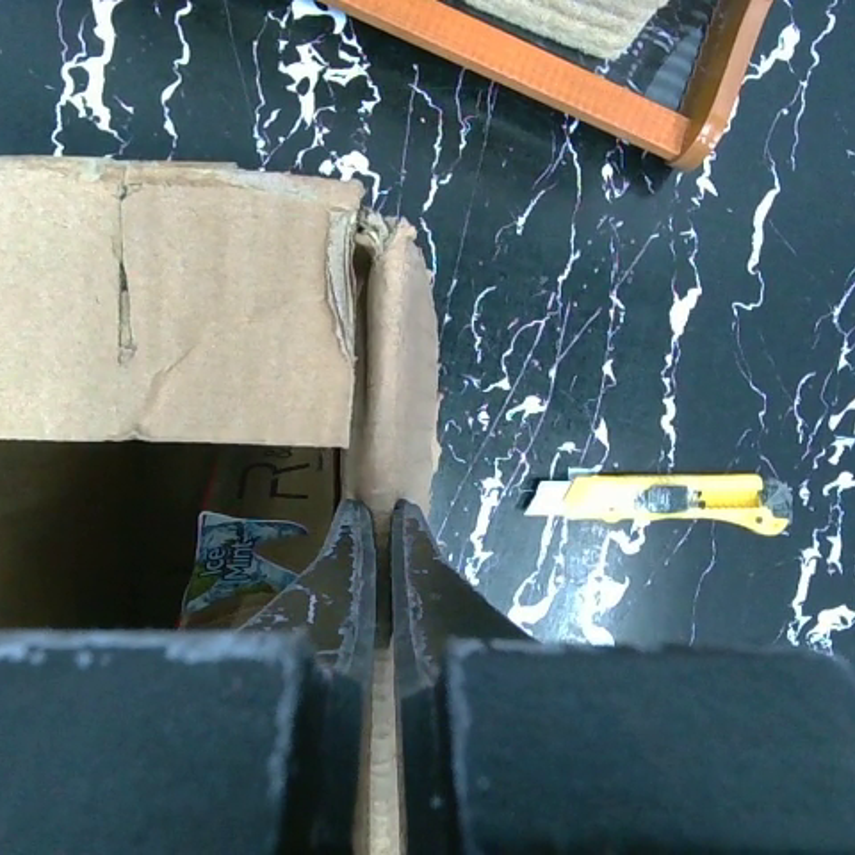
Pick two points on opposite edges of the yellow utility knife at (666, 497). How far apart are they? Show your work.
True size ≈ 14.1 cm
Opposite edges: (538, 487), (789, 507)
Size in pixels = √((789 − 538)² + (507 − 487)²) = 252 px
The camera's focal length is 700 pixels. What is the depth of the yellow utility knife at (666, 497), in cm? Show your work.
Depth = focal length × true size / size in pixels = 700 × 14.1 / 252 = 39.2 cm
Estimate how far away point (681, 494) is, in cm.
36.7
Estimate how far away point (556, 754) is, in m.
0.031
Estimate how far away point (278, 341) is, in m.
0.133
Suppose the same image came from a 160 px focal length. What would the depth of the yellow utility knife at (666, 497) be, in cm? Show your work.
Depth = focal length × true size / size in pixels = 160 × 14.1 / 252 = 9.0 cm
